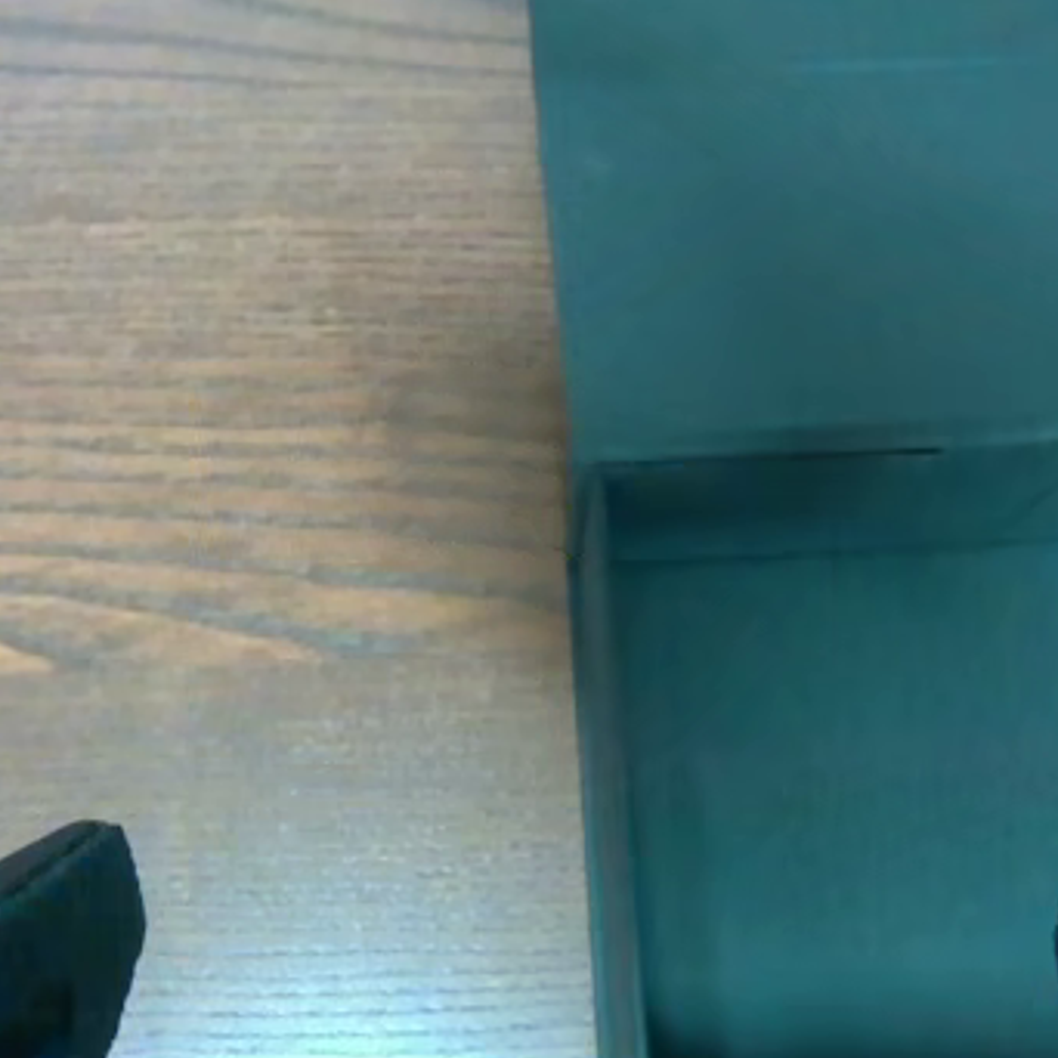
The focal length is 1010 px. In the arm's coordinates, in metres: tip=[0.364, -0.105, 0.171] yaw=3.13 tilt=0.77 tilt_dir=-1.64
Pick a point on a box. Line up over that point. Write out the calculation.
Box: at (1028, 567)
Going straight down, the gripper lands at: (549, 859)
Error right in the image ≈ 0.138 m
Error up in the image ≈ 0.082 m
Image right, in the arm's axes = (cos(yaw), sin(yaw)) = (cos(3.13), sin(3.13)) = (-1.000, 0.012)
Image up, in the arm's axes = (-sin(yaw), cos(yaw)) = (-0.012, -1.000)
Move = error right · image right + error up · image up = 0.138 · (-1.000, 0.012) + 0.082 · (-0.012, -1.000) = (-0.139, -0.080) m
Target = tip + move = (0.364, -0.105) + (-0.139, -0.080) = (0.225, -0.185) m
Length of the move = √((-0.139)² + (-0.080)²) = 0.160 m
Lined up already (within 0.02 m)? 0.160 ≥ 0.02, so no
